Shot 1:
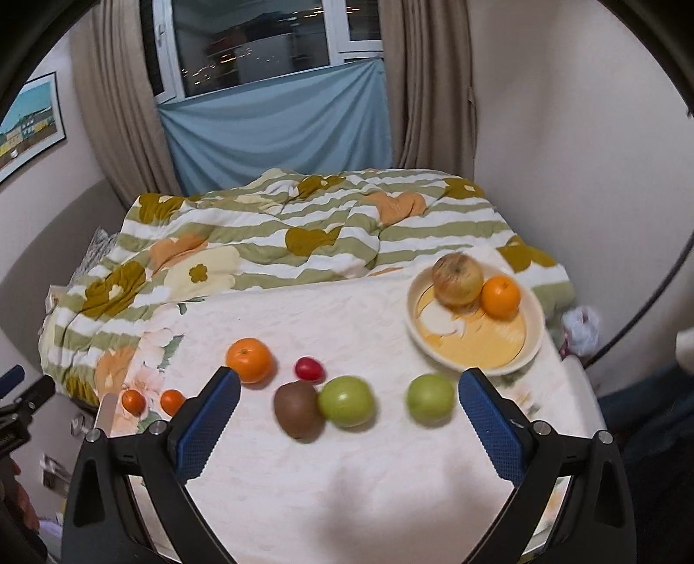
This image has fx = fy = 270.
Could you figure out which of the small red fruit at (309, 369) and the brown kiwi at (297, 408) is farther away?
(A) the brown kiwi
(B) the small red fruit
B
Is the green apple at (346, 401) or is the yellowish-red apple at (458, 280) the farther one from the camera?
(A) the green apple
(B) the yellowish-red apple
B
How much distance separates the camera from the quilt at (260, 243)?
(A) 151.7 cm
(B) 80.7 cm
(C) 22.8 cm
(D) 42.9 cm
B
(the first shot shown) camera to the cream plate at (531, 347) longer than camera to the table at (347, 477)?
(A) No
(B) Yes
B
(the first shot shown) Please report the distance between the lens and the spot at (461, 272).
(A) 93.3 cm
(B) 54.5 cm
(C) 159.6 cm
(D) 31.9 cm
D
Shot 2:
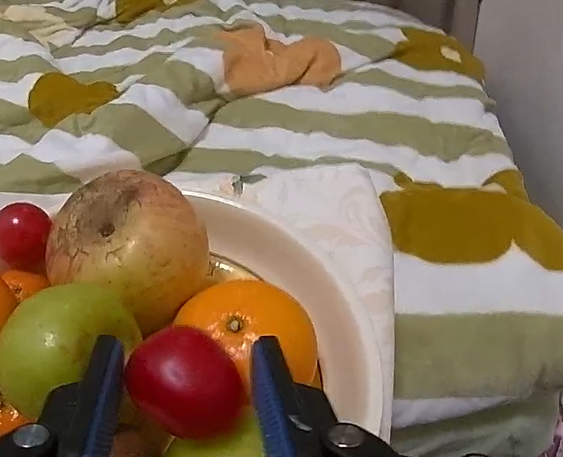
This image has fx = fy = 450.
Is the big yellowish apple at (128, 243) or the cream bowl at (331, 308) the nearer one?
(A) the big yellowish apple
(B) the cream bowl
A
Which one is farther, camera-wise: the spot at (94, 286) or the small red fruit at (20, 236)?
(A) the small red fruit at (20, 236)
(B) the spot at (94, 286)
A
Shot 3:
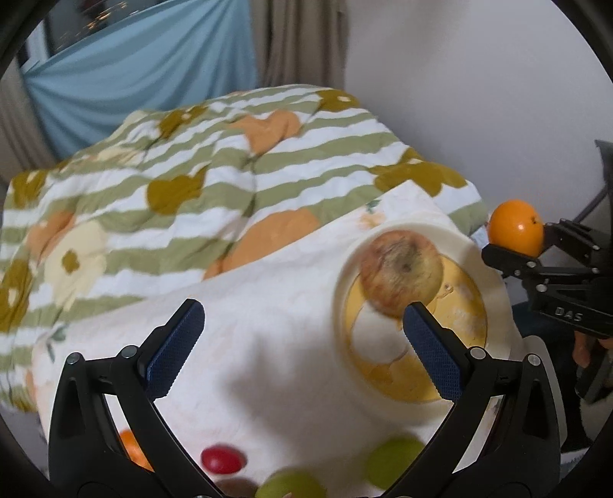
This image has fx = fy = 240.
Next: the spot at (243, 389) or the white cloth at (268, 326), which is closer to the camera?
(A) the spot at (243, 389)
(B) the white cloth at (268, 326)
A
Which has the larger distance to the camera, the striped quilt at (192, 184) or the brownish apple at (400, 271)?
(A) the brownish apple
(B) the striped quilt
B
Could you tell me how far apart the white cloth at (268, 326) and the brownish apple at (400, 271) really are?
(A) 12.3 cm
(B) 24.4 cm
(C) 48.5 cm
A
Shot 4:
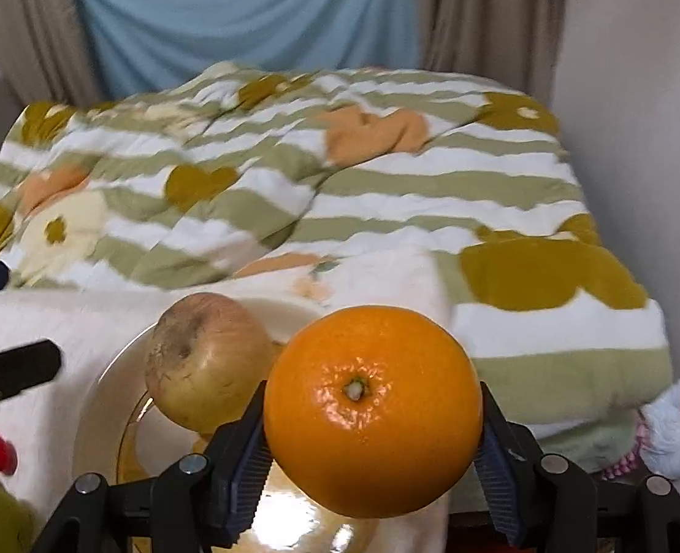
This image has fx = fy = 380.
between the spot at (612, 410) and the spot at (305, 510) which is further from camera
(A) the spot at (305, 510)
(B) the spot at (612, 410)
B
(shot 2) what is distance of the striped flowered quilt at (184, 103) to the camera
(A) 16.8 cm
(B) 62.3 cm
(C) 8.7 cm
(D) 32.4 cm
B
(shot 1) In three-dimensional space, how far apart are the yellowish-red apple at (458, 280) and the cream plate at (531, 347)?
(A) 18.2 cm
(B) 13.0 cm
B
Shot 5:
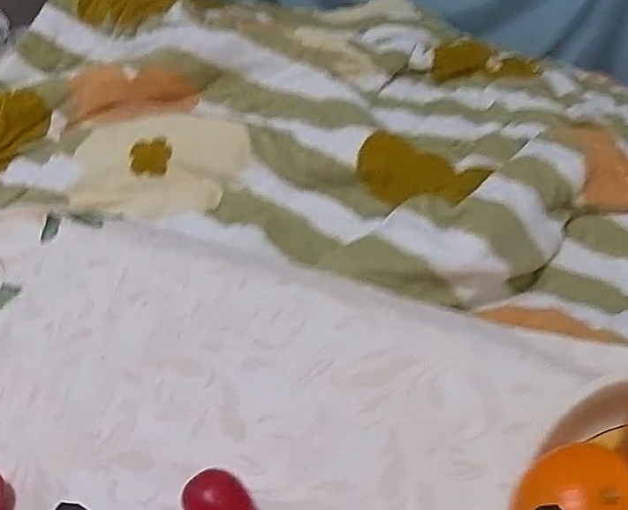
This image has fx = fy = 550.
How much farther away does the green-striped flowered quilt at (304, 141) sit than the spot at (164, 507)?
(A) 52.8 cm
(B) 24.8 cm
A
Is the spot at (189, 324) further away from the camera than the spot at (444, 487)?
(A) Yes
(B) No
A
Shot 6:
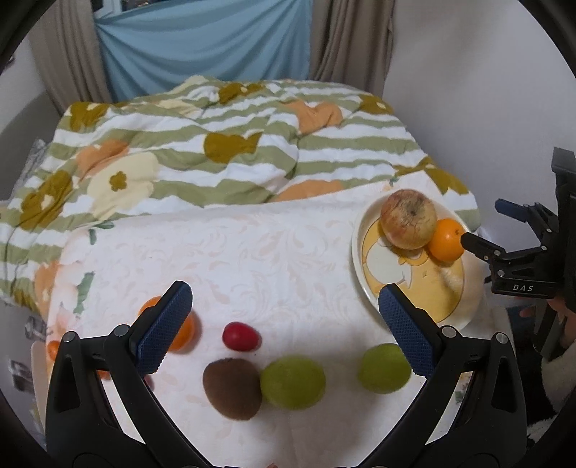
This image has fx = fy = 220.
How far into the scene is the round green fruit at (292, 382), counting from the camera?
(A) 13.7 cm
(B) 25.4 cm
A
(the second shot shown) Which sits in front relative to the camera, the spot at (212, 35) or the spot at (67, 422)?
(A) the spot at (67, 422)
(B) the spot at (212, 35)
A
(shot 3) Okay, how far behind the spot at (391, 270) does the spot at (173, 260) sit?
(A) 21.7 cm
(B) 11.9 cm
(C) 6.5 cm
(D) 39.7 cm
A
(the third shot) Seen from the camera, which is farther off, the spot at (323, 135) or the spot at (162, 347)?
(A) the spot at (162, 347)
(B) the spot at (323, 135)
B
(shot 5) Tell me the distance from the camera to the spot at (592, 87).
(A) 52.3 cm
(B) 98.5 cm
B
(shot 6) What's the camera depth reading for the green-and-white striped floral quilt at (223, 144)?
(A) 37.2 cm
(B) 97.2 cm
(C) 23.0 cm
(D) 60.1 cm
D
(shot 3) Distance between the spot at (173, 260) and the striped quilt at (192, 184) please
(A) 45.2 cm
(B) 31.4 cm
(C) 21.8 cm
C
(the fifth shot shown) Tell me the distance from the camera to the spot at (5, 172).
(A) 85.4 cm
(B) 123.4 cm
A
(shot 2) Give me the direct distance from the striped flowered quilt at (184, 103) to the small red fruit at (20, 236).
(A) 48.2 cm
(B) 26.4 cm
A
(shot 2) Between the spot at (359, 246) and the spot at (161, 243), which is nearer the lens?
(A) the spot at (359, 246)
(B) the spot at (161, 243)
B
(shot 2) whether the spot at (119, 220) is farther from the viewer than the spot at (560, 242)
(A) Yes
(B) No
B
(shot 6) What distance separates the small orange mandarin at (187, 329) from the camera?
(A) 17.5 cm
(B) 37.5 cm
A
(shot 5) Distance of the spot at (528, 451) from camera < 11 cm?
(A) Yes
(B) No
B
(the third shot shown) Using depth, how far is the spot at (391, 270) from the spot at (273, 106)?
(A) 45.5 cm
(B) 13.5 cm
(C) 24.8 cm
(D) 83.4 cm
D
